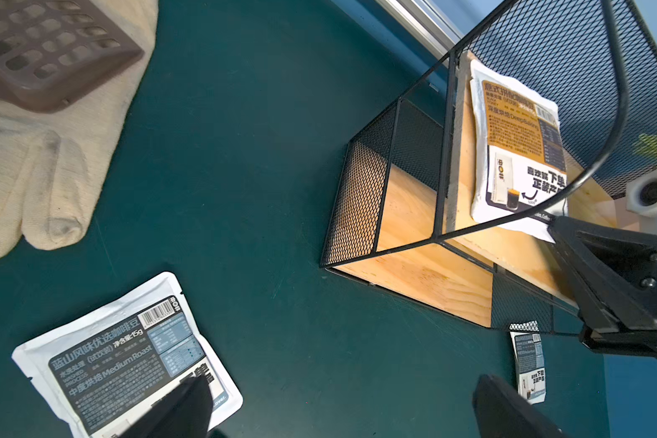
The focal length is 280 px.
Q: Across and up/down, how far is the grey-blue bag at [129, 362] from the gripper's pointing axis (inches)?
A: 6.1 inches to the left, then 3.6 inches down.
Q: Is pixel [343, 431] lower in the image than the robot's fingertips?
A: Yes.
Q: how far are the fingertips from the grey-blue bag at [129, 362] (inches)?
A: About 7.7 inches.
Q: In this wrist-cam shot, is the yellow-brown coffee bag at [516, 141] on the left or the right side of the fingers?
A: Right.
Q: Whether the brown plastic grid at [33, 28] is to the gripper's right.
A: No.
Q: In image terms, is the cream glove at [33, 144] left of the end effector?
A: Yes.
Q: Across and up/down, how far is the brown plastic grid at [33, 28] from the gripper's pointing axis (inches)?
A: 8.6 inches to the left, then 4.3 inches up.
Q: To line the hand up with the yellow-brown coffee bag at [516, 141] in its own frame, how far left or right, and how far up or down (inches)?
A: 4.7 inches to the right, then 1.7 inches up.
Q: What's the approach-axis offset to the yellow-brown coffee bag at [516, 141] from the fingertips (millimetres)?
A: About 132 millimetres.
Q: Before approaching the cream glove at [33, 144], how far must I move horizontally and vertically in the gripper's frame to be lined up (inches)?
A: 8.6 inches to the left, then 1.6 inches up.
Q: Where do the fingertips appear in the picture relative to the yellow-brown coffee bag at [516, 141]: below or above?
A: Below.
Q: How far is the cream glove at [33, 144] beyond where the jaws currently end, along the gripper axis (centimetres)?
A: About 13.5 centimetres.
